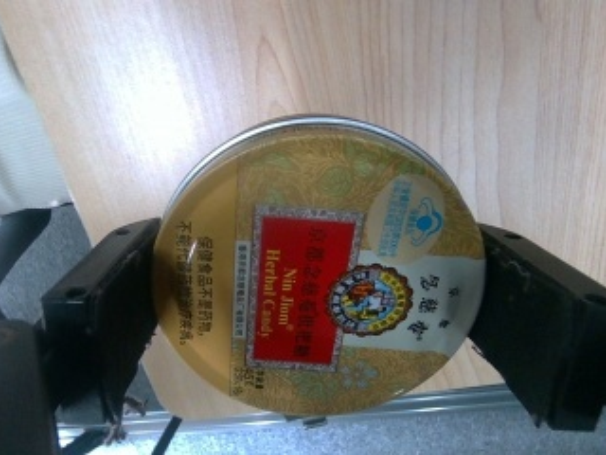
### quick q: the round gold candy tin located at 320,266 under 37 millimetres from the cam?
No.

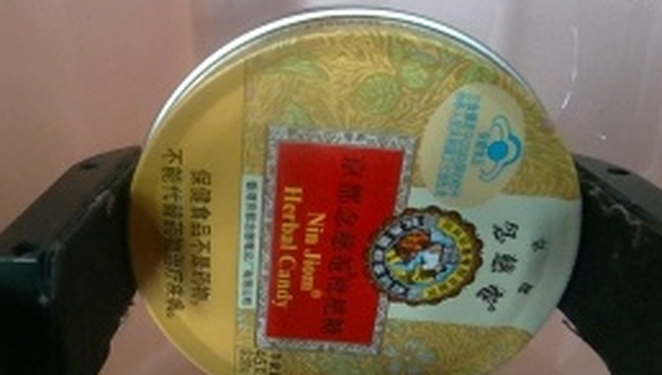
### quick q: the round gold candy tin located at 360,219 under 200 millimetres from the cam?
Yes.

